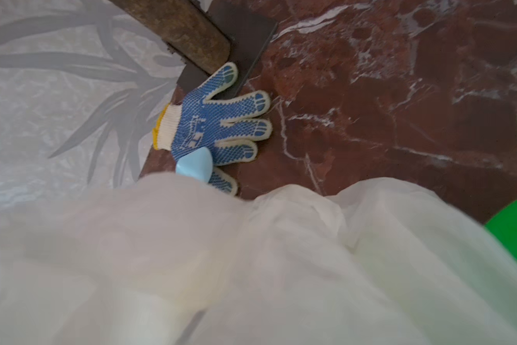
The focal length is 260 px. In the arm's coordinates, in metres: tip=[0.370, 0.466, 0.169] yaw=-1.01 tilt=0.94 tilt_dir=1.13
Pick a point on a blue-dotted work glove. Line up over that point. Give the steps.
Blue-dotted work glove: pixel (215, 125)
Where the gripper would land: (376, 287)
Error right in the picture ≈ -0.186 m
Error up in the picture ≈ 0.180 m
Picture right, in the arm's axes = (cos(yaw), sin(yaw)) = (cos(-1.01), sin(-1.01)) = (0.532, -0.847)
Picture up, in the arm's axes = (-sin(yaw), cos(yaw)) = (0.847, 0.532)
Move = error right × picture right + error up × picture up = -0.186 × (0.532, -0.847) + 0.180 × (0.847, 0.532) = (0.054, 0.253) m
New position = tip + move = (0.370, 0.466) + (0.054, 0.253) = (0.424, 0.719) m
Length of the move = √(0.054² + 0.253²) = 0.259 m
Lined up before the move (within 0.02 m)? 0.259 ≥ 0.02, so no
